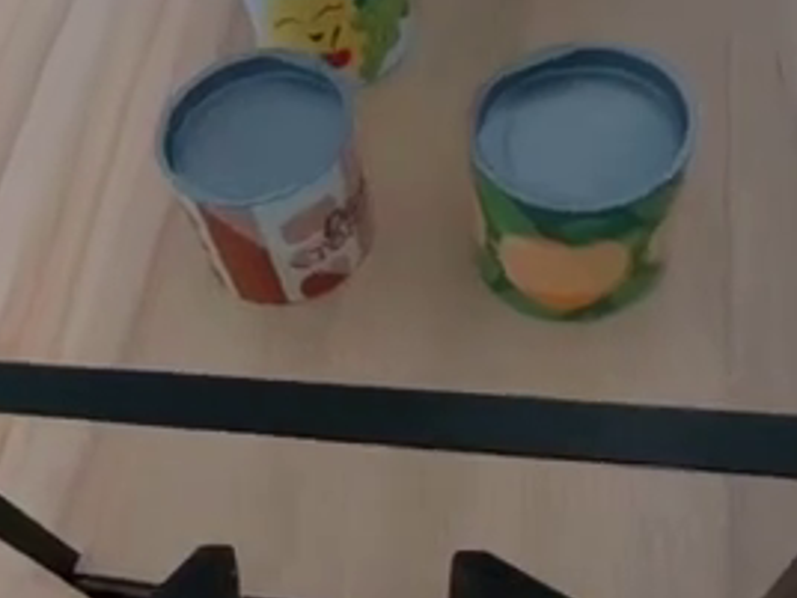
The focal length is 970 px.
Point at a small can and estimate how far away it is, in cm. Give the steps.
Position in the image: (257, 120)
Endpoints: (236, 57), (298, 302)
Apparent size = √((298 − 236)² + (302 − 57)²) = 253 px
Real size ≈ 8.3 cm
Distance from the camera = focal length × real size / apparent size = 970 × 8.3 / 253 = 31.8 cm
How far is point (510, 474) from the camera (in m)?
0.300
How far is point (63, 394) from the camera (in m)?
0.167
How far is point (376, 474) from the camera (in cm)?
31.0
